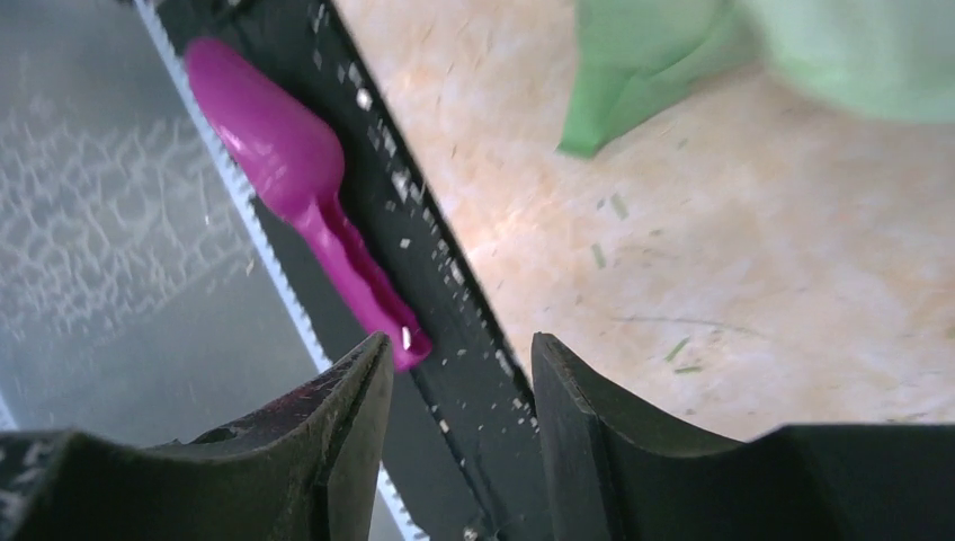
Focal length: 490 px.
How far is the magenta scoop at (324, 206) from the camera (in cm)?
29.5
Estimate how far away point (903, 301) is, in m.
0.236
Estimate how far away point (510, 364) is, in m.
0.303
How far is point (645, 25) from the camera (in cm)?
19.0
